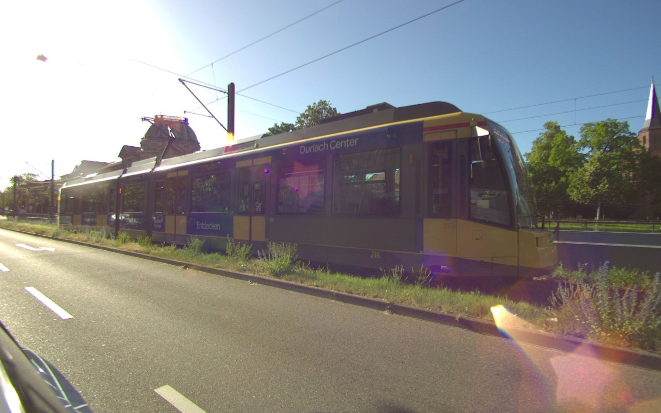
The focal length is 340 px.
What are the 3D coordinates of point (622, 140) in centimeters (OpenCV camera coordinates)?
(4410, -931, 5099)

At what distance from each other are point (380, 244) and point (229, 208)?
4949 mm

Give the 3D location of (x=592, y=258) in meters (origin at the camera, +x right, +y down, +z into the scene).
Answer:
(5.57, 1.08, 7.16)

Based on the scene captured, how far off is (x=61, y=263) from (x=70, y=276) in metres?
2.64

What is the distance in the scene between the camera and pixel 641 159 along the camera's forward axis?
5259 cm

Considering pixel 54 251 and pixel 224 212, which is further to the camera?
pixel 54 251

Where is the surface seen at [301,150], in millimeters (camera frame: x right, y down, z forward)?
(-536, -1204, 7821)

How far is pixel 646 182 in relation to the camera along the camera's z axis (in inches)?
2053

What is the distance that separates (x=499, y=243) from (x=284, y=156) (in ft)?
16.2

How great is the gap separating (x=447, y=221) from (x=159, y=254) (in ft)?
27.8

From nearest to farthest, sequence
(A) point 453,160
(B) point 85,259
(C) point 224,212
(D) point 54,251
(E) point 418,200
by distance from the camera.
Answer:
1. (A) point 453,160
2. (E) point 418,200
3. (C) point 224,212
4. (B) point 85,259
5. (D) point 54,251

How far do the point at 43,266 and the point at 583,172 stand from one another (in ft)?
110

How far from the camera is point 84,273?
8.19 meters

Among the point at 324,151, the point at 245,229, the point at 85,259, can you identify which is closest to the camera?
the point at 324,151

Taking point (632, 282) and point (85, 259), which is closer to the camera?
point (632, 282)

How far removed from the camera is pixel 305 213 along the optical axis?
760 cm

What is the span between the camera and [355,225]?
672 centimetres

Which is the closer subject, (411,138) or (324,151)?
(411,138)

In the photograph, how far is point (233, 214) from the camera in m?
9.37

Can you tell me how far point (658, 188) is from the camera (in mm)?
52013

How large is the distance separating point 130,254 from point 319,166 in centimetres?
669

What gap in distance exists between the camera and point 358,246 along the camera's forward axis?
6.66 m

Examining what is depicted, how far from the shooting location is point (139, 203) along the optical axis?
13769 millimetres
